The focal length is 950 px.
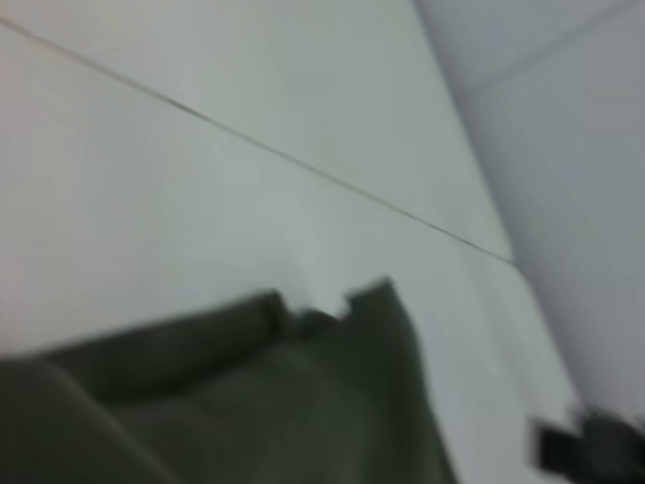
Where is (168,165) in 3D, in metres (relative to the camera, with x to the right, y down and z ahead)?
(-0.070, -0.034, 0.431)

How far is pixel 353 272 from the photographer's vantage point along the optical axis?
1.793 ft

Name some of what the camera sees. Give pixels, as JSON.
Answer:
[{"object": "shirt", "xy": [226, 462]}]

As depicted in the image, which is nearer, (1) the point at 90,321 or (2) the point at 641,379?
(1) the point at 90,321

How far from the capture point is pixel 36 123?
1.200 ft

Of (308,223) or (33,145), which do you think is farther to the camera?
(308,223)

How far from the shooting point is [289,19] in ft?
2.124

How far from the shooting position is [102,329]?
1.127ft

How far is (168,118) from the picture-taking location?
451 mm

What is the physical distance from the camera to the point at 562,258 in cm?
85.1

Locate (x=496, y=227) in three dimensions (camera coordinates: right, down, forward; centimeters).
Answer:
(15.4, -1.3, 84.2)

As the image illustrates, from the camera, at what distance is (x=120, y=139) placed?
0.408 m

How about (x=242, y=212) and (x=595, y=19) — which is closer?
(x=242, y=212)

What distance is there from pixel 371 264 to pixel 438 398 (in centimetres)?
8.8

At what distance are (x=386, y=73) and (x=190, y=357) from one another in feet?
1.530

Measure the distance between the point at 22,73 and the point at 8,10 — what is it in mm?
31

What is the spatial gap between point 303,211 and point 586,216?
40.0 centimetres

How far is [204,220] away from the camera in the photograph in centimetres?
43.5
